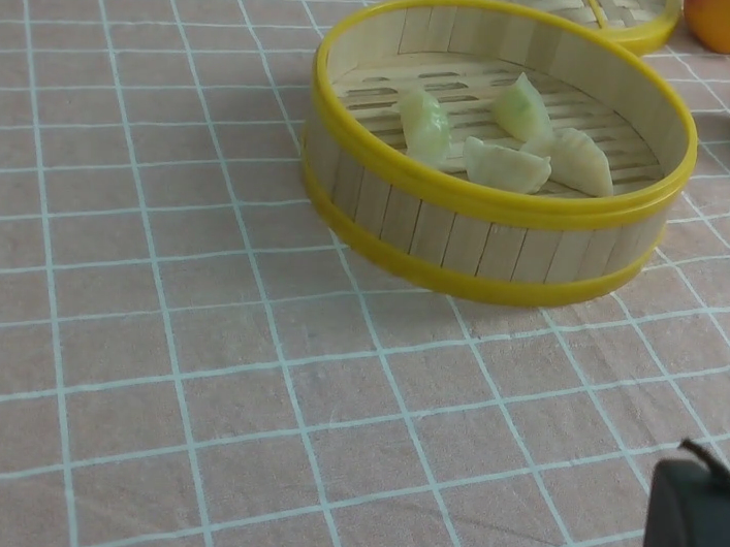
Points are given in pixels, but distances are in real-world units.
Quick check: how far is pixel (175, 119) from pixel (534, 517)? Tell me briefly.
I get 33.1 cm.
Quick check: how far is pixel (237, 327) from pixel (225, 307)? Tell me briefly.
I get 1.5 cm.
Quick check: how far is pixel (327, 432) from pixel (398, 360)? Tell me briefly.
I get 6.1 cm.
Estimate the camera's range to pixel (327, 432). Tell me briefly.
Somewhere near 41.7 cm.
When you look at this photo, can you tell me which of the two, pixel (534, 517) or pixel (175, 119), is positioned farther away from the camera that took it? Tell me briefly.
That would be pixel (175, 119).
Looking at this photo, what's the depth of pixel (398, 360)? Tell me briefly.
It's roughly 45.9 cm from the lens.
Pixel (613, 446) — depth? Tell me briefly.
Estimated at 44.3 cm.
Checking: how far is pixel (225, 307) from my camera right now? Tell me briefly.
About 46.6 cm from the camera.
